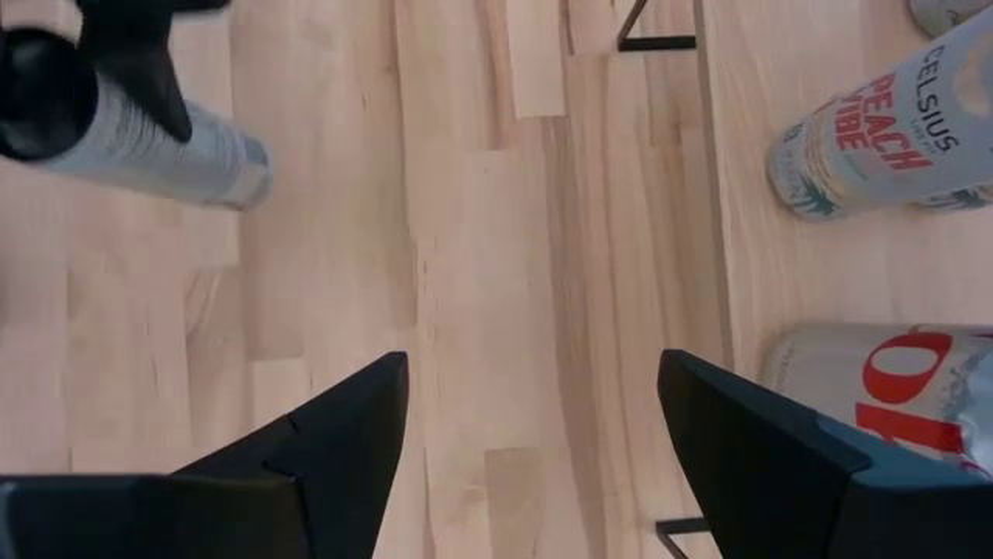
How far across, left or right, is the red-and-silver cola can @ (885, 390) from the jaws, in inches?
About 5.2in to the right, I think.
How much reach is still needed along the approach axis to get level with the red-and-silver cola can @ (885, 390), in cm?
6.2cm more.
